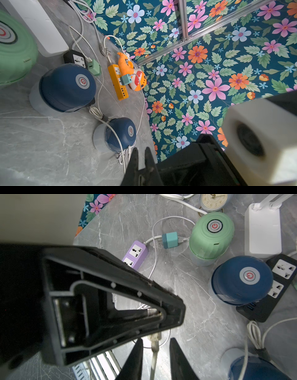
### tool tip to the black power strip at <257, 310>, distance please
About 27.2cm

